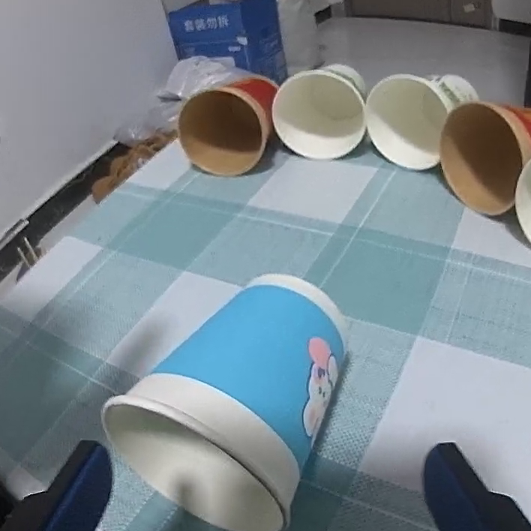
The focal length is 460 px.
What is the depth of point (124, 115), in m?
1.274
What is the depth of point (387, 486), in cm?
16.9
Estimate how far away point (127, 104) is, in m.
1.268
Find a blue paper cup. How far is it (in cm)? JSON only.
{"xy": [222, 424], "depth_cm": 12.4}
